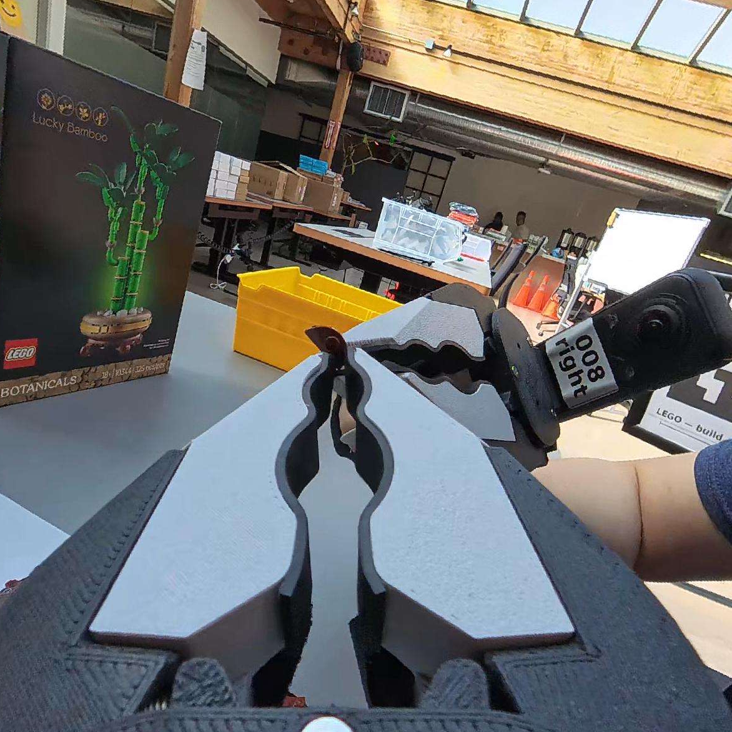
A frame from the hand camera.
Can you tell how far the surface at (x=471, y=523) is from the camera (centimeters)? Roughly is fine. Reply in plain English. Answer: Close to 8 centimetres.
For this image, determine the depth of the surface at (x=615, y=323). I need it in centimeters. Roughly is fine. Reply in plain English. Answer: Close to 25 centimetres.
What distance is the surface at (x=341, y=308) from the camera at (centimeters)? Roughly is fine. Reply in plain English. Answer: It's 82 centimetres away.
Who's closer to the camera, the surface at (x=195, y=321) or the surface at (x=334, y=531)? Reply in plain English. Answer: The surface at (x=334, y=531) is closer.
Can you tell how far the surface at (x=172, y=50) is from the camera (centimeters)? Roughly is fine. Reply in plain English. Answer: The depth is 441 centimetres.
